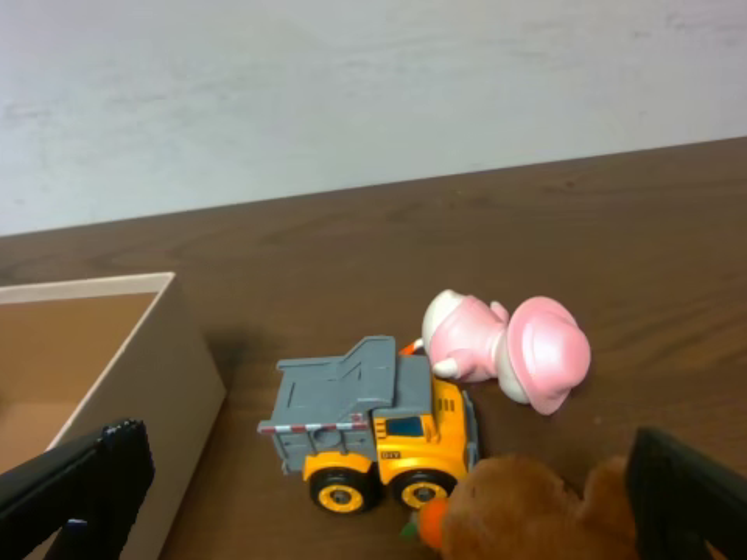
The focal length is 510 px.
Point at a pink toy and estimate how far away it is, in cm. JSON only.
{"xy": [526, 349], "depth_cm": 27.4}
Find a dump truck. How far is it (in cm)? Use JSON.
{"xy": [371, 428], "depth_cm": 23.3}
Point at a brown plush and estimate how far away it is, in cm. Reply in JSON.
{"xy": [519, 515], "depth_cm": 17.7}
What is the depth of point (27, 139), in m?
0.583
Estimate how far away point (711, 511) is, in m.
0.072
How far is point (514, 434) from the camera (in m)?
0.287
